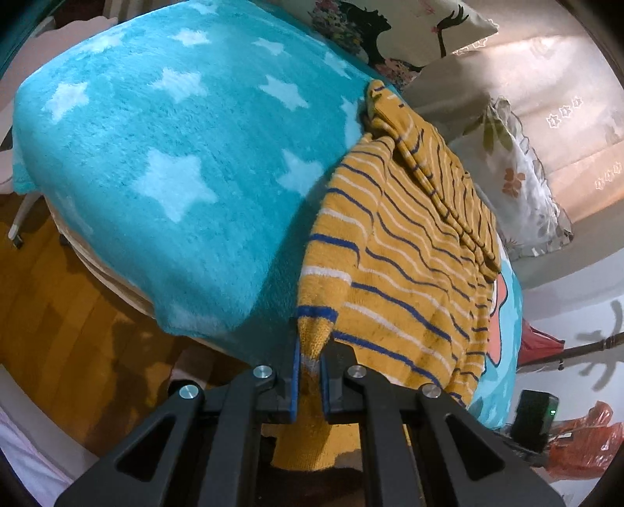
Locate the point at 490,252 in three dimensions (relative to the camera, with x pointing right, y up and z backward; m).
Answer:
(0.318, 0.016, -0.337)

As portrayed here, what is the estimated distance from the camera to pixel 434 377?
6.10 inches

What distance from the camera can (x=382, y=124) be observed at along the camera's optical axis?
0.254m

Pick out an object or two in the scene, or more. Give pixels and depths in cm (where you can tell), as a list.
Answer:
- turquoise star blanket [179, 155]: 13.6 cm
- orange bag [585, 449]
- small yellow sweater [406, 249]

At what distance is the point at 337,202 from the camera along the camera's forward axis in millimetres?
142

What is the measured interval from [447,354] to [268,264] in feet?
0.529

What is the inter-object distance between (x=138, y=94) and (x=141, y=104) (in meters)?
0.015

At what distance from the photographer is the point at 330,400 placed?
0.061 m

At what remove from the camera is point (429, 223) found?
26.2cm

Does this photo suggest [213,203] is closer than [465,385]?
Yes

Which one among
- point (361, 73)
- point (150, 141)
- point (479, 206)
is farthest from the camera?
point (479, 206)

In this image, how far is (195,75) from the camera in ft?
0.511

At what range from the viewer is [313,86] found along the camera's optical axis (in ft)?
0.778

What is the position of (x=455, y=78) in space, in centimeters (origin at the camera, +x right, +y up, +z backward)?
(30.6, 38.3, -32.4)

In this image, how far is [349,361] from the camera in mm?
77

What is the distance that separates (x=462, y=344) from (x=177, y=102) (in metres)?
0.352

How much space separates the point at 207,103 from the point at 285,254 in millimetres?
145

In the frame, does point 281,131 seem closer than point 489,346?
Yes
